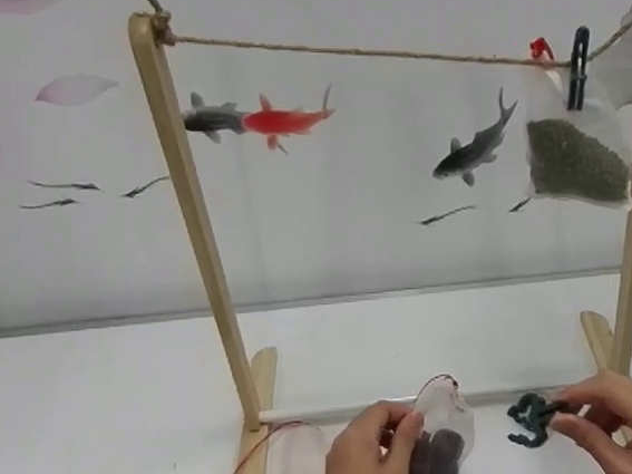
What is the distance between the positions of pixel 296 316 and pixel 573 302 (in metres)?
0.39

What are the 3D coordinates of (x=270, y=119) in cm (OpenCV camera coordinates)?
(-5.2, -13.8, 72.9)

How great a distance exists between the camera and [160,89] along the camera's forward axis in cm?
40.8

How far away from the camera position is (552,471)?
57.7 cm

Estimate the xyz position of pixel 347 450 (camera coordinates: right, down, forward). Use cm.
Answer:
(2.6, 17.8, 48.5)

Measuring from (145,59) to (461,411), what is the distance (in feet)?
1.24

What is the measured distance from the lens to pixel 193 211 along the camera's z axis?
18.63 inches

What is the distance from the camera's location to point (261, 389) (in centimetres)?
72.6

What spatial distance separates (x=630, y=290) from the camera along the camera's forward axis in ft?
1.75

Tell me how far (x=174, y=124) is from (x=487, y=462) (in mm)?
455

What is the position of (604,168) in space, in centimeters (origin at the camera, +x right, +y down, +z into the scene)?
(21.5, -5.2, 42.4)

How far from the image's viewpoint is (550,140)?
44.2 cm

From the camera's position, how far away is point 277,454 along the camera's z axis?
65.7 cm

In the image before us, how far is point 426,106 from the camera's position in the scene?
28.21 inches

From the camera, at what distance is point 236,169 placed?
2.516ft
